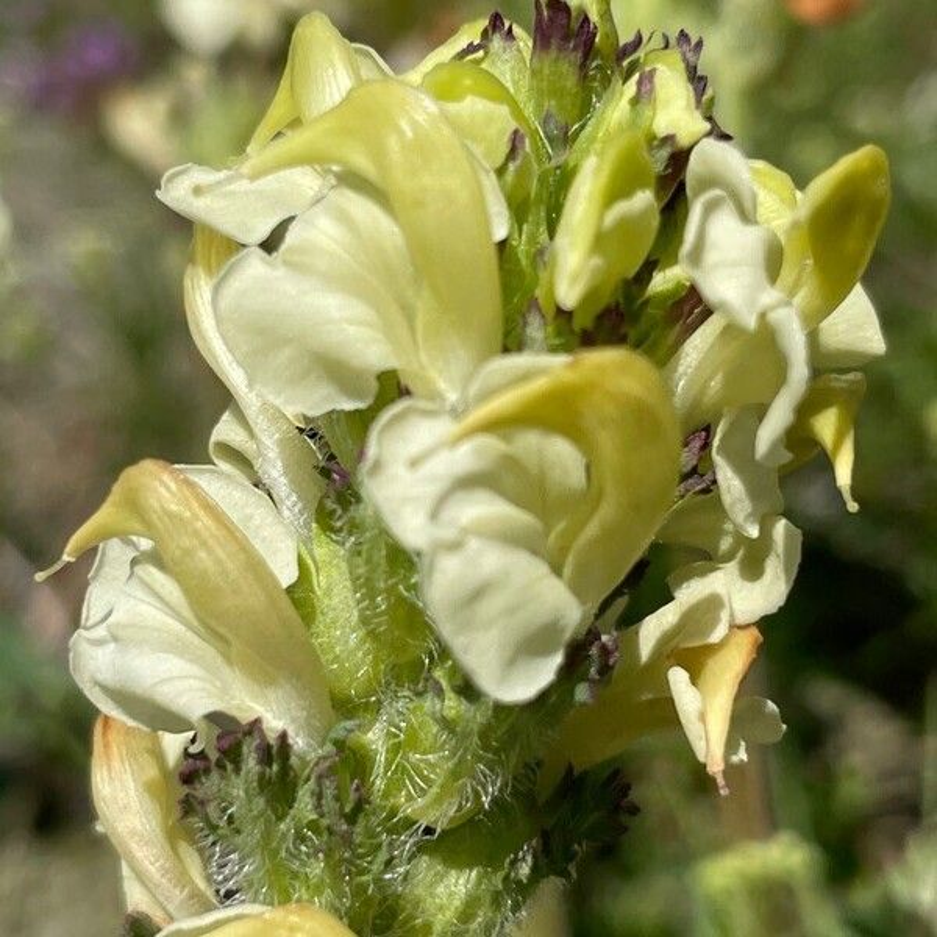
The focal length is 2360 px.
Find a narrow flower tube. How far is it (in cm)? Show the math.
Position in the image: (194, 608)
Opposite edges: (122, 477), (297, 742)
Size in the image = sqrt((297 - 122)^2 + (742 - 477)^2) = 318 px
True size ≈ 1.1 cm
Depth = focal length * true size / size in the image = 2360 * 1.1 / 318 = 8.2 cm
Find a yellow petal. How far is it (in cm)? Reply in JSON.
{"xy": [419, 205], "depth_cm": 7.8}
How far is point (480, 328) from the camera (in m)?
0.079
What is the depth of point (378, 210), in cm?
8.0
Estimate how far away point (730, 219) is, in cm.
7.7
